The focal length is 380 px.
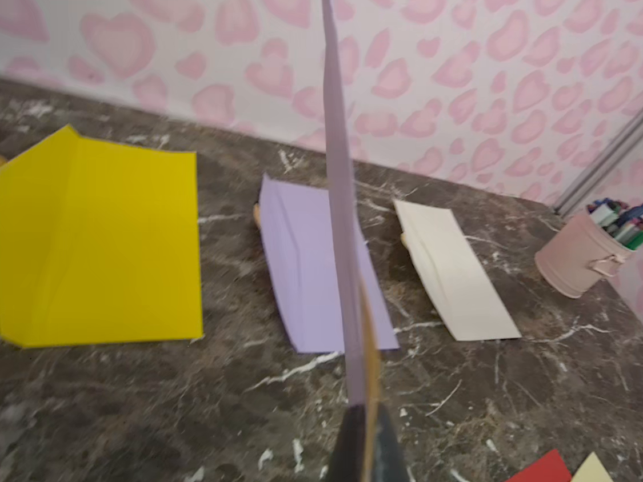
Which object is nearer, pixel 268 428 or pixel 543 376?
pixel 268 428

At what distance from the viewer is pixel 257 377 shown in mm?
327

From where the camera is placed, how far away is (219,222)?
416 millimetres

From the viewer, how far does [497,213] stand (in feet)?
2.233

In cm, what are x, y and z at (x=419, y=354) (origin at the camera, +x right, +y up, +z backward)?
(10.3, -11.0, -40.2)

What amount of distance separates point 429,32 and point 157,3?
34.7 centimetres

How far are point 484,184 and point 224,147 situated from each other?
533 millimetres

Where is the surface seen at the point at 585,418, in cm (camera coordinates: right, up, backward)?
(31.1, -19.4, -43.3)

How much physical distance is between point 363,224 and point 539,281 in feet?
1.037

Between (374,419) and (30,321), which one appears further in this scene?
(30,321)

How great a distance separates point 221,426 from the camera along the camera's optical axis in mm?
296

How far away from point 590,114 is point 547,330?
445mm

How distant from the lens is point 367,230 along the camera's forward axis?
1.635 ft

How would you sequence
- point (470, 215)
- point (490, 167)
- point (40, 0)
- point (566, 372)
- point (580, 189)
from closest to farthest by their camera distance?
point (40, 0) → point (566, 372) → point (470, 215) → point (490, 167) → point (580, 189)

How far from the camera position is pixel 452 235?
0.571 metres

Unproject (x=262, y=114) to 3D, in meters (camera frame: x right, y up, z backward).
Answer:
(-0.083, 0.174, -0.560)

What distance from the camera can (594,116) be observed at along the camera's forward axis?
0.686 m

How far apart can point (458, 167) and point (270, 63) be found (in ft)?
1.320

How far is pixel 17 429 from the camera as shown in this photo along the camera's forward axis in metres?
0.258

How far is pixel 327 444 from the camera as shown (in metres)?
0.314

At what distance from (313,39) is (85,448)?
45.5cm

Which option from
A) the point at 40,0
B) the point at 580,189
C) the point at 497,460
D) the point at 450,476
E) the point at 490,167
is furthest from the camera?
the point at 580,189

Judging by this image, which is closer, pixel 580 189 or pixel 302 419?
pixel 302 419
